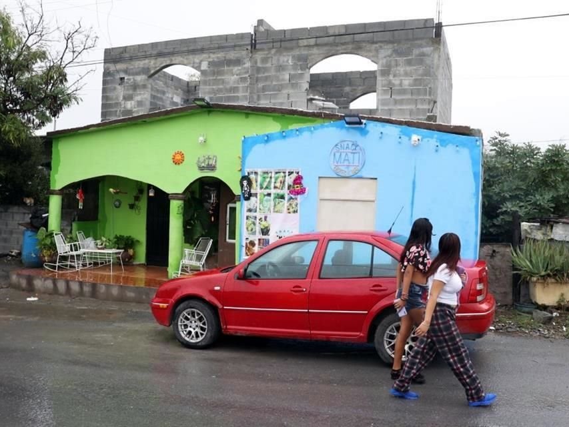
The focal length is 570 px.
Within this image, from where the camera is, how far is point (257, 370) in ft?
20.5

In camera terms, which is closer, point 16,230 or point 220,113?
point 220,113

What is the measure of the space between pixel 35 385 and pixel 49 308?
4842 millimetres

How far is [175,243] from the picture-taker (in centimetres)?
1162

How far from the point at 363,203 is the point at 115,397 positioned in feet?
19.4

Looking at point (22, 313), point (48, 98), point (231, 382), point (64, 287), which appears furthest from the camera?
point (48, 98)

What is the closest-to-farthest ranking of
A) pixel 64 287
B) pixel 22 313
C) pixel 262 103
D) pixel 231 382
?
1. pixel 231 382
2. pixel 22 313
3. pixel 64 287
4. pixel 262 103

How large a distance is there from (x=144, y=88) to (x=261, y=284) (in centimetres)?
1298

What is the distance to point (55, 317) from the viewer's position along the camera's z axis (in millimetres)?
9333

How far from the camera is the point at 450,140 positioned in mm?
9306

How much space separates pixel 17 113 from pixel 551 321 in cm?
1203

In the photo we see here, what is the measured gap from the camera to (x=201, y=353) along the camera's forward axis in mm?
6927

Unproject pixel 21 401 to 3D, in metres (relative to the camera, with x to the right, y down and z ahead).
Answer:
(-2.38, 1.71, 5.13)

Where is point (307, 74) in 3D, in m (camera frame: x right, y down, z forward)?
(0.63, -3.78, 15.37)

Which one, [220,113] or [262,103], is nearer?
[220,113]

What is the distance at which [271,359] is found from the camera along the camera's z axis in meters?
6.72

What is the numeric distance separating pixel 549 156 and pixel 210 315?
9.09 meters

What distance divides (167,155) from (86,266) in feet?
11.9

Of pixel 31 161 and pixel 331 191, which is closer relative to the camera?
pixel 331 191

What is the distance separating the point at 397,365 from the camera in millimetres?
5740

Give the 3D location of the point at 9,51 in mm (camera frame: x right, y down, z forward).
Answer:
(-6274, -3693, 12947)

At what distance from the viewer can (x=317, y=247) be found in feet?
21.9

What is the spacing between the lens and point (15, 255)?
570 inches
